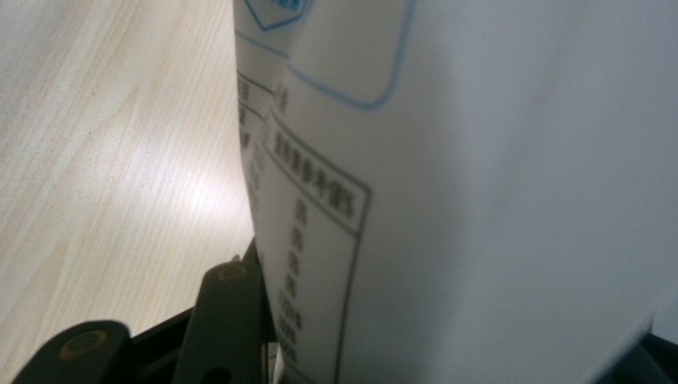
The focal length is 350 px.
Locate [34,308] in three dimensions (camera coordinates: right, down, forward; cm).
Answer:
(-14.9, 5.7, 16.9)

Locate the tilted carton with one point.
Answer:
[482,192]

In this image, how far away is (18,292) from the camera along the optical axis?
0.157m

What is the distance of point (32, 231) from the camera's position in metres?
0.154

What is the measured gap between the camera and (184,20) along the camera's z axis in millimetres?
209

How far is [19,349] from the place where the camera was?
169 mm

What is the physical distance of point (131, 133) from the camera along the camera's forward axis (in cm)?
19.7

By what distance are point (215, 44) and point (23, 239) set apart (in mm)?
170

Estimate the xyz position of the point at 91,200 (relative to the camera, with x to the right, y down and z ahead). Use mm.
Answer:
(-130, 5, 183)

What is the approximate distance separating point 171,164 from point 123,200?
0.156 ft

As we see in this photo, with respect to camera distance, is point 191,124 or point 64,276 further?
point 191,124

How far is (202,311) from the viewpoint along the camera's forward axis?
0.217 feet

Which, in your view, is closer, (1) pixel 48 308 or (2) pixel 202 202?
(1) pixel 48 308

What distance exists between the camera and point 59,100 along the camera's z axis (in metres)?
0.147

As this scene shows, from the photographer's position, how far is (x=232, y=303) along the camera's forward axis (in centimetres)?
6.9

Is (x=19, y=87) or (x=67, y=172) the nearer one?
(x=19, y=87)

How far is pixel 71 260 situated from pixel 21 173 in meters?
0.061
